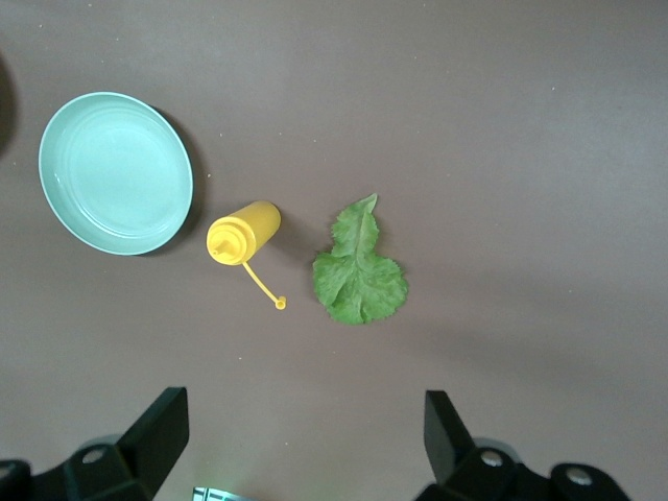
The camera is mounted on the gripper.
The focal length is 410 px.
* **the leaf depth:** 20 inches
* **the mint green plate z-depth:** 20 inches
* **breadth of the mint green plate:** 8 inches
